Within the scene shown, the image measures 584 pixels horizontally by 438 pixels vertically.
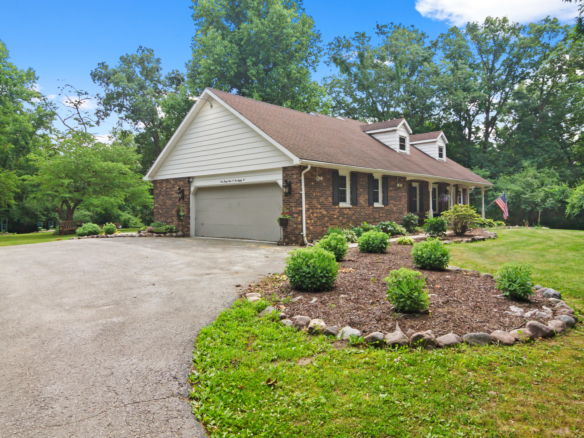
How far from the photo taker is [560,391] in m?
2.88

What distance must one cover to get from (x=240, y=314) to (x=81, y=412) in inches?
90.7

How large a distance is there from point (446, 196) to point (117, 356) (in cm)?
2081

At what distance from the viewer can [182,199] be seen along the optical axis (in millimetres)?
16815

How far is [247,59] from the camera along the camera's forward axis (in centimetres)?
2648

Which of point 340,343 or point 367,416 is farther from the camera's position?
point 340,343

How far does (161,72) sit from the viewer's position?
37.5 meters

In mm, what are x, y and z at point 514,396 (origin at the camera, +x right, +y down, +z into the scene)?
(1771, 1410, 2811)

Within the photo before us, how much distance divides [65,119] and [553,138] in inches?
1707

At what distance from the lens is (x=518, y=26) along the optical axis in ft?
102

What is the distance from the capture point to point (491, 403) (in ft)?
8.97

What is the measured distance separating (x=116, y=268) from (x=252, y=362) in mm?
6009

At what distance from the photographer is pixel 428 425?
2.49 m

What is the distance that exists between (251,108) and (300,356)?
13.0 m

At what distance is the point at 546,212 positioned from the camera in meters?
24.2

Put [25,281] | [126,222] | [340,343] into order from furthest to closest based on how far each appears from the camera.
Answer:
[126,222], [25,281], [340,343]

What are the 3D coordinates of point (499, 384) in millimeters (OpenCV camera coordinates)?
(1752, 1396, 2994)

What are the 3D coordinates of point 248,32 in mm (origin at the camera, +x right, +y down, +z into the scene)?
(-3145, -13522, 26324)

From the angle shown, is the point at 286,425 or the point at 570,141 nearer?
the point at 286,425

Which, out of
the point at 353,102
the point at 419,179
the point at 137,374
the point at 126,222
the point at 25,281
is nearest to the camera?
the point at 137,374

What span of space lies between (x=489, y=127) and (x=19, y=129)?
132 ft

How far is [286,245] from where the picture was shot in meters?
12.5

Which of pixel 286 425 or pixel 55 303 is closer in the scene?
pixel 286 425
